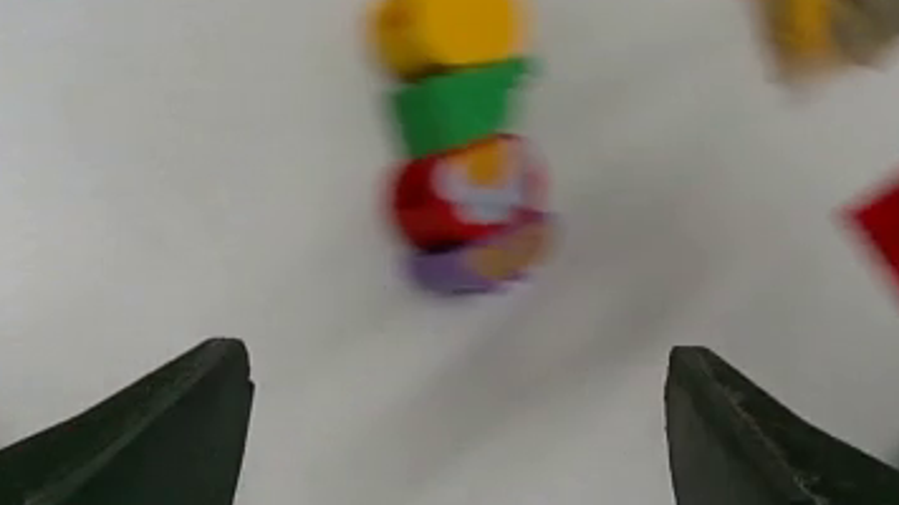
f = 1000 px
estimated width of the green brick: 2.7 cm.
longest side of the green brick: 5.1 cm.
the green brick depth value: 40.3 cm.
